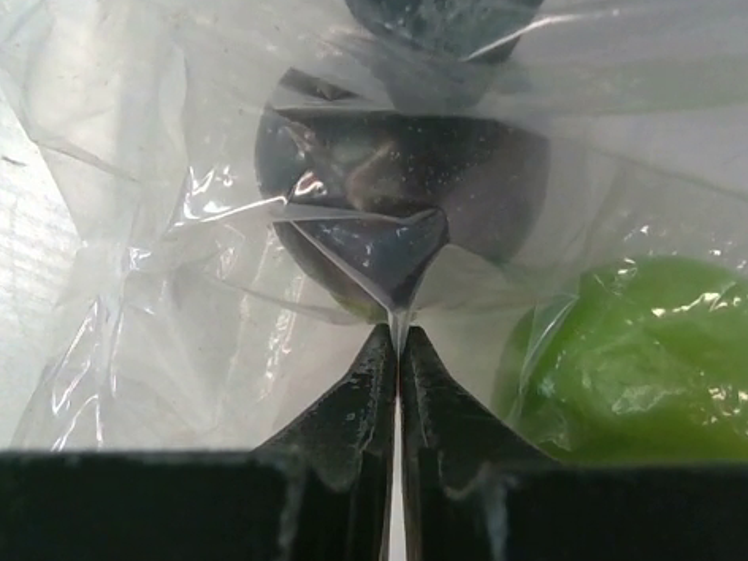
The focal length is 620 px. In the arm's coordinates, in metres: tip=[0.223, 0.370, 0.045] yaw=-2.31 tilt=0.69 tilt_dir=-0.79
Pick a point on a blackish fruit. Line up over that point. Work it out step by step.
Blackish fruit: pixel (400, 189)
Where the gripper would land: (391, 302)
Error right in the image ~ 0.002 m
Error up in the image ~ 0.035 m
Image right, in the arm's axes = (cos(yaw), sin(yaw)) = (cos(-2.31), sin(-2.31)) = (-0.674, -0.739)
Image up, in the arm's axes = (-sin(yaw), cos(yaw)) = (0.739, -0.674)
Move = error right * image right + error up * image up = 0.002 * (-0.674, -0.739) + 0.035 * (0.739, -0.674) = (0.025, -0.025) m
New position = tip + move = (0.223, 0.370) + (0.025, -0.025) = (0.248, 0.345) m
Length of the move = sqrt(0.025**2 + (-0.025)**2) = 0.035 m
Lined up to begin with (within 0.02 m)? 0.035 >= 0.02, so no
